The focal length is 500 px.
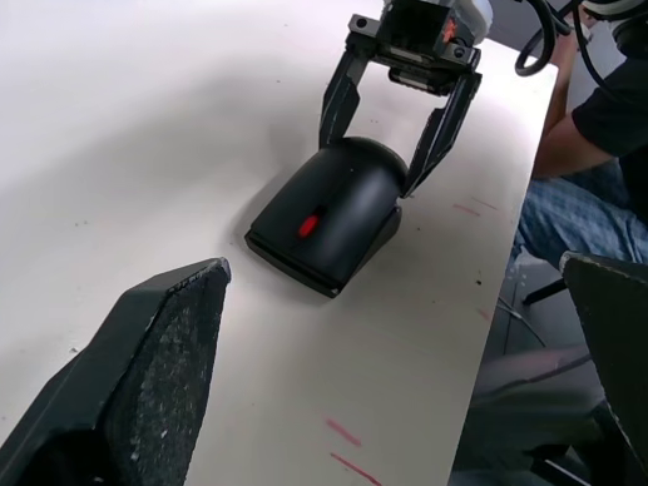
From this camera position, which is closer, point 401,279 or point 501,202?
point 401,279

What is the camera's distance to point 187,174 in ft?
0.929

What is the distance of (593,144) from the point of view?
2.516ft

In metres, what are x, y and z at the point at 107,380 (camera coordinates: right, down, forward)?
(-0.026, 0.017, 0.062)

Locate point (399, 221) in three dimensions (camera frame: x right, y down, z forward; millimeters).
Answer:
(43, -12, 282)

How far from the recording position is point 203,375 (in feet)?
0.298

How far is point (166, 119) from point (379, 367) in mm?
211

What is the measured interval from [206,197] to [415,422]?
158 mm

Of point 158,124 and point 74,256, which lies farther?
point 158,124

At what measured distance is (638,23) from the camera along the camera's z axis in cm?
31.4

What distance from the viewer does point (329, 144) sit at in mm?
288

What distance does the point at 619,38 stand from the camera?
0.331 m

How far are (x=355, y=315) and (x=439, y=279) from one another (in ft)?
0.199

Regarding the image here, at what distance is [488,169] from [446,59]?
0.144 meters

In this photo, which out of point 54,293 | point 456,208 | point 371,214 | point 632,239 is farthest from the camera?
point 632,239

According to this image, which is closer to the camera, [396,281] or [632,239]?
[396,281]

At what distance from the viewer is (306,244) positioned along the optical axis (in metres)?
0.234

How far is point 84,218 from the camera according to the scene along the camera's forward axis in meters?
0.238

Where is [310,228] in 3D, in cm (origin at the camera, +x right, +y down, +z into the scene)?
(-0.6, -0.7, 23.9)

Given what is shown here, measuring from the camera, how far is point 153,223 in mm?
247

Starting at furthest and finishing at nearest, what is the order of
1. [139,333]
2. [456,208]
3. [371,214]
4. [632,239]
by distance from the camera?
[632,239] > [456,208] > [371,214] > [139,333]

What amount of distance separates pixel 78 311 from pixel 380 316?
12.9 cm

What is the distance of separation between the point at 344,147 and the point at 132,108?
0.144m
